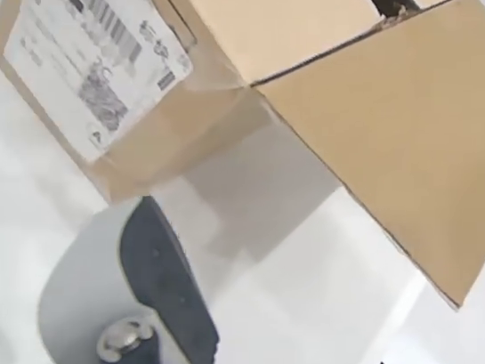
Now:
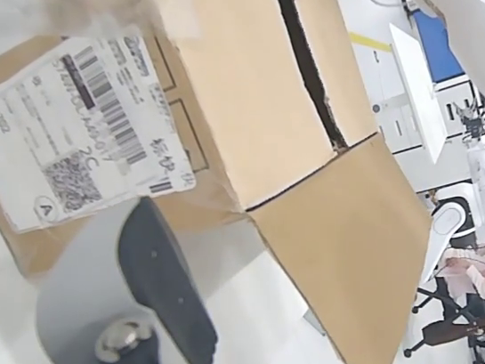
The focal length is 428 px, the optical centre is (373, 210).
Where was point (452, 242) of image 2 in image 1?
out of view
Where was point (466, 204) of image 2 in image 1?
out of view
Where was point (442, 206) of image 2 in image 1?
out of view
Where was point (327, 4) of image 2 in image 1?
out of view
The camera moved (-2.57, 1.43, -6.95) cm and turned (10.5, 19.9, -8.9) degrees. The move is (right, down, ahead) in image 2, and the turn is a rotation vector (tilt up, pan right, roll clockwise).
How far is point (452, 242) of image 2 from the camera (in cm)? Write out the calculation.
Match in image 1: out of view, so can't triangulate
Depth: about 226.6 cm
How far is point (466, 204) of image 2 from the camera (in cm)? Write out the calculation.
Match in image 1: out of view, so can't triangulate
Depth: about 215.0 cm
